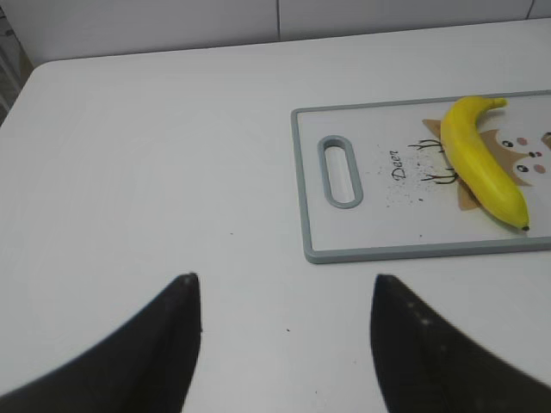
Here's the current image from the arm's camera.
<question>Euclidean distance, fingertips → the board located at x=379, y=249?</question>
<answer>29.6 cm</answer>
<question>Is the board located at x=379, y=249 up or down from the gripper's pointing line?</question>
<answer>down</answer>
